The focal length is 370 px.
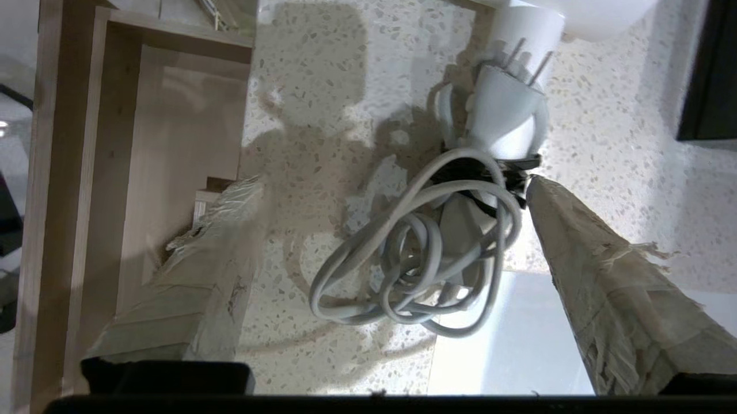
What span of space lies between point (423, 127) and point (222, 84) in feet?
2.010

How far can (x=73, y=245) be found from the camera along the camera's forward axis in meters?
0.594

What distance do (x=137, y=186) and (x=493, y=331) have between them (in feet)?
2.361

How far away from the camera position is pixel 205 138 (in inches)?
28.78

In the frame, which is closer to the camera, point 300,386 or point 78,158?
point 300,386

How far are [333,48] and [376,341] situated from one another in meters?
0.185

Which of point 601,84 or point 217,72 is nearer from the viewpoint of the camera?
point 601,84

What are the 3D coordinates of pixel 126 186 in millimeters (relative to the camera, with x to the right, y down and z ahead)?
(-452, -40, 692)

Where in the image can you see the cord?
[415,270]

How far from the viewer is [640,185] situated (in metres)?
0.268

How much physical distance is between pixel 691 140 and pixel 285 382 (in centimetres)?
32.3

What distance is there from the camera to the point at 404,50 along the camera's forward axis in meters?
0.231

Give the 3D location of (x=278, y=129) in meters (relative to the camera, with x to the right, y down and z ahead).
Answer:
(-0.054, -0.046, 0.223)

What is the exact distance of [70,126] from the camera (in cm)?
55.6

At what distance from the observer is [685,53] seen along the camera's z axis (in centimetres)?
26.4

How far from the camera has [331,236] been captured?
233mm

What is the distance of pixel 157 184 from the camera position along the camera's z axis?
731 millimetres
